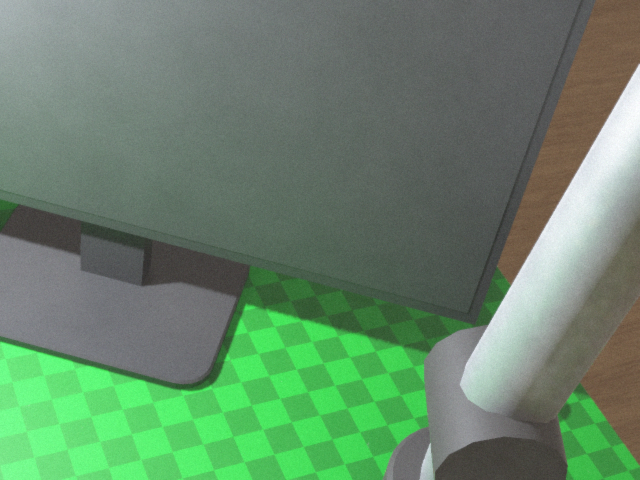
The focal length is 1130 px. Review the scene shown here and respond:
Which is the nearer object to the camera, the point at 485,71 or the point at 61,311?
the point at 485,71

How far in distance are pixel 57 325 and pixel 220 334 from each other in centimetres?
13.3

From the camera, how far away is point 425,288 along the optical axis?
0.89m

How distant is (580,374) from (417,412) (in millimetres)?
240

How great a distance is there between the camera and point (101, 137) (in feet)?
2.81

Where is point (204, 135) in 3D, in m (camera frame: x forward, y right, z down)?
(0.833, -0.085, -0.077)

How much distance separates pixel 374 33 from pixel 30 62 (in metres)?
0.26

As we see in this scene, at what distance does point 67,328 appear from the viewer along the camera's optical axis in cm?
92.1

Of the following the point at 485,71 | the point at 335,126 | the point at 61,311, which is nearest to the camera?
the point at 485,71

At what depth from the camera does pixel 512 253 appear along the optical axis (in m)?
2.04

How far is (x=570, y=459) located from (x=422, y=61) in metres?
0.37

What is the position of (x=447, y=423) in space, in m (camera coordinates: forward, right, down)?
(0.750, 0.085, 0.122)

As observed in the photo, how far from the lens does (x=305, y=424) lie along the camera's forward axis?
0.90m

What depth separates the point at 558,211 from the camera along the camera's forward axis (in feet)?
2.18

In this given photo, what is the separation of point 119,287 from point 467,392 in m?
0.35

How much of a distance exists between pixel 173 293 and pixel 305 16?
0.32 metres

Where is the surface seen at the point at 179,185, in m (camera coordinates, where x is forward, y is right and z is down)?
(0.870, -0.109, -0.042)

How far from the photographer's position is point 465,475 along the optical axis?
749 mm

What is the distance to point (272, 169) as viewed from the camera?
0.84 meters

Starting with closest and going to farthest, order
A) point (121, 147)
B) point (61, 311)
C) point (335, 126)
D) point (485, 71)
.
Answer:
1. point (485, 71)
2. point (335, 126)
3. point (121, 147)
4. point (61, 311)

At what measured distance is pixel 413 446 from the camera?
2.813 feet

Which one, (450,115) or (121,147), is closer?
(450,115)

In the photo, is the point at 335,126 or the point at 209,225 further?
the point at 209,225
